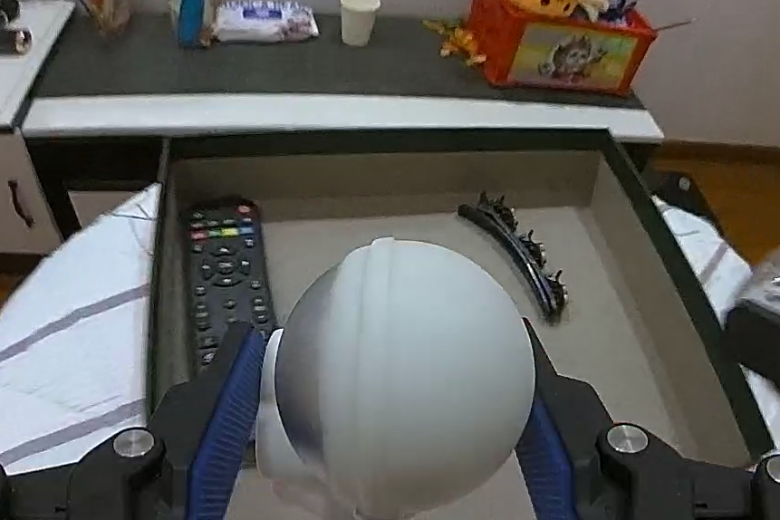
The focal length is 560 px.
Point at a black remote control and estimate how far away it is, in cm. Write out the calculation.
Pixel: (228, 287)
Endpoints: (187, 289), (267, 277)
Size in pixels = √((267 − 187)² + (289 − 277)²) = 81 px
Physical size ≈ 4.3 cm
Distance = focal length × physical size ÷ size in pixels = 560 × 4.3 ÷ 81 = 29.7 cm
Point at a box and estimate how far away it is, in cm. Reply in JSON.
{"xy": [530, 50], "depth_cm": 97.5}
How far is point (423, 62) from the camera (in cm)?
103.7
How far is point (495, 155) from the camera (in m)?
0.344
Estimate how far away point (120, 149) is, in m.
0.850
